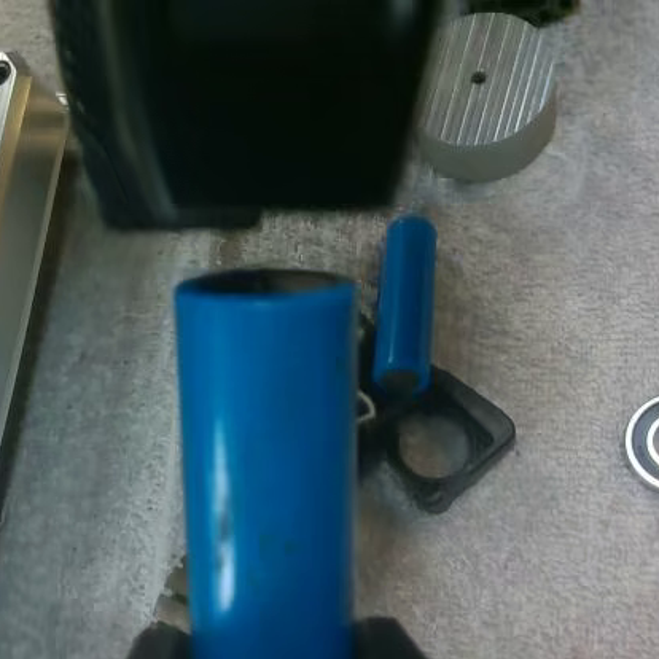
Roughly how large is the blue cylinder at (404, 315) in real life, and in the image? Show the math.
True span ≈ 6.1 cm
Endpoints: (400, 397), (410, 216)
Span in the image = √((410 - 400)² + (397 - 216)²) = 181 px
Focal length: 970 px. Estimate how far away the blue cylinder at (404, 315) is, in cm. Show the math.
Depth = focal length × true span / span in the image = 970 × 6.1 / 181 = 32.7 cm
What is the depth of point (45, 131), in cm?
37.0
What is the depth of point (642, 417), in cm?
30.1
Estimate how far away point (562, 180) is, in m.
0.33
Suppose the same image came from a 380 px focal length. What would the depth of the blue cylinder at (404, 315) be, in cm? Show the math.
Depth = focal length × true span / span in the image = 380 × 6.1 / 181 = 12.8 cm
